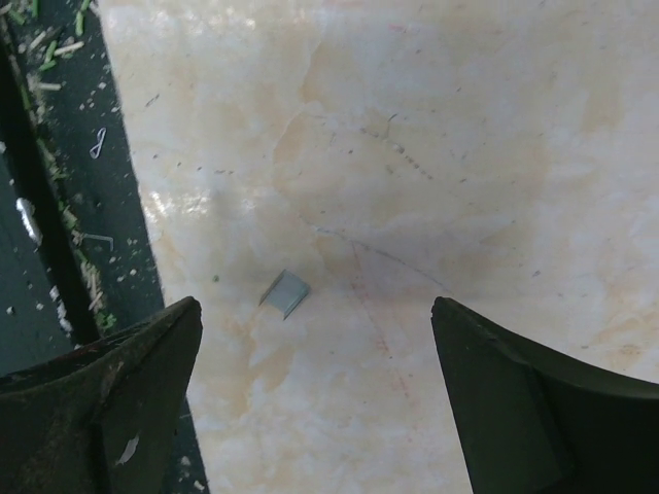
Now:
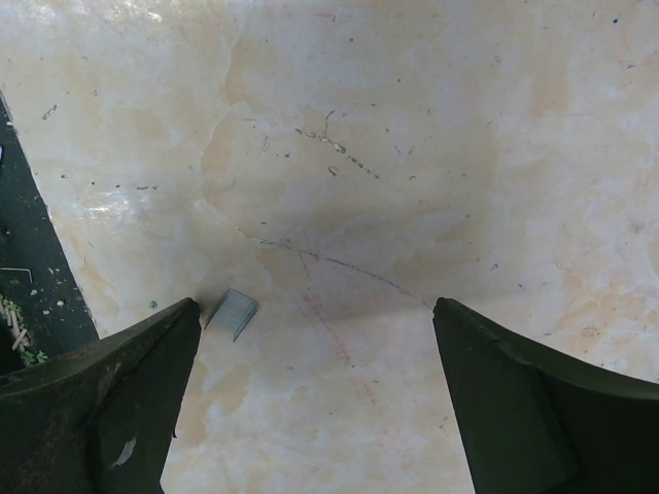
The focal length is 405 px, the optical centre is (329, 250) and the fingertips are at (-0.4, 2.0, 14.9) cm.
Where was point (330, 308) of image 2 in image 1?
[374, 298]
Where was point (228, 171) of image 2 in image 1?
[296, 162]
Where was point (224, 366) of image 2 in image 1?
[272, 343]
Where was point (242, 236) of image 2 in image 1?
[302, 222]
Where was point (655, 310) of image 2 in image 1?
out of view
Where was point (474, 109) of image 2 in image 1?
[527, 120]
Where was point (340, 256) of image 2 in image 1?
[389, 249]
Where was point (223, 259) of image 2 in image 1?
[283, 243]
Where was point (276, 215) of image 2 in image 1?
[335, 206]
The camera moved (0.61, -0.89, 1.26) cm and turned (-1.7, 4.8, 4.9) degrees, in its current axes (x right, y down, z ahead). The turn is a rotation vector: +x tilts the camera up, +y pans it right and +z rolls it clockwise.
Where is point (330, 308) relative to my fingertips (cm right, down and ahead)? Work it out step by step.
Same point in image 1: (374, 298)
Lens distortion: small
Corrected for the turn = (374, 298) rotated by (1.7, -4.8, -4.9) degrees = (343, 283)
Parallax in y = 283 - 308 = -25 px
Pixels from centre = 283 - 250 = 33 px
Depth = (focal length * move down - pixels from centre * move ahead) / parallax = (405 * (-0.89) - 33 * 1.26) / (-25) = (-360.45 - 41.58) / (-25) = -402.03 / (-25) = 16.1 cm
Right of the camera = (x - centre x) * depth / focal length = (330 - 329) * 16.1 / 405 = 0.0 cm
Down from the camera = (y - centre y) * depth / focal length = (308 - 250) * 16.1 / 405 = 2.3 cm
Offset = (right, down, depth) - fingertips = (0.0, 2.3, 16.1) - (-0.4, 2.0, 14.9) = (0.4, 0.3, 1.2) cm
Would closing now pinch that exact spot? maybe
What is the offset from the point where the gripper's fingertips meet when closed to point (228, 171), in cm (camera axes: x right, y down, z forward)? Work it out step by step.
Same point in image 1: (296, 162)
Lens distortion: small
Corrected for the turn = (296, 162) rotated by (1.7, -4.8, -4.9) degrees = (253, 153)
Parallax in x = 253 - 228 = 25 px
Pixels from centre = 253 - 329 = -76 px
Depth = (focal length * move right - pixels from centre * move ahead) / parallax = (405 * 0.61 - (-76) * 1.26) / 25 = (247.05 - (-95.76)) / 25 = 342.81 / 25 = 13.7 cm
Right of the camera = (x - centre x) * depth / focal length = (228 - 329) * 13.7 / 405 = -3.4 cm
Down from the camera = (y - centre y) * depth / focal length = (171 - 250) * 13.7 / 405 = -2.7 cm
Offset = (right, down, depth) - fingertips = (-3.4, -2.7, 13.7) - (-0.4, 2.0, 14.9) = (-3.0, -4.7, -1.2) cm
Would closing now pinch that exact spot? no
